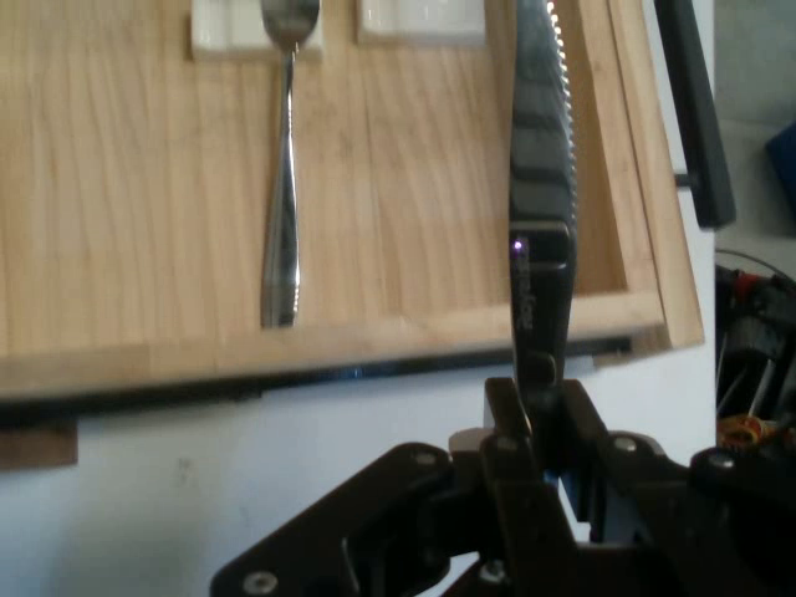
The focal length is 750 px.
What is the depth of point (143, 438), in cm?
42.0
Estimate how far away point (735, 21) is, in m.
1.221
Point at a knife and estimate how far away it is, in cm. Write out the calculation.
Location: (542, 192)
Opposite edges: (509, 220), (575, 221)
Span in the image = √((575 - 509)² + (221 - 220)²) = 66 px
True span ≈ 1.4 cm
Distance from the camera = focal length · true span / span in the image = 750 · 1.4 / 66 = 15.9 cm
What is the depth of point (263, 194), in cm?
42.5
